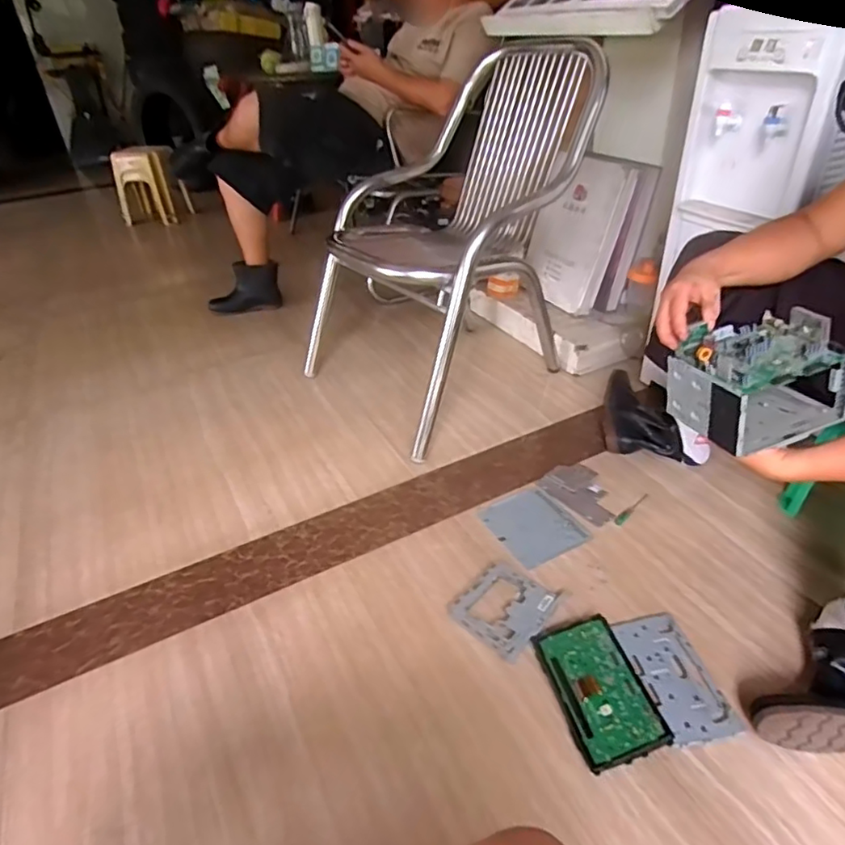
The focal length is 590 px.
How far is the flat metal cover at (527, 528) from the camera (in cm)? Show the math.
Edges: (479, 513), (588, 537)
Physical size ≈ 22.1 cm
Size in pixels = sqrt((588 - 479)^2 + (537 - 513)^2) = 112 px
Distance from the camera = focal length * physical size / size in pixels = 590 * 22.1 / 112 = 116.4 cm
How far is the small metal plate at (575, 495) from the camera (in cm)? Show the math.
Edges: (548, 472), (614, 519)
Physical size ≈ 16.9 cm
Size in pixels = sqrt((614 - 548)^2 + (519 - 472)^2) = 81 px
Distance from the camera = focal length * physical size / size in pixels = 590 * 16.9 / 81 = 123.1 cm
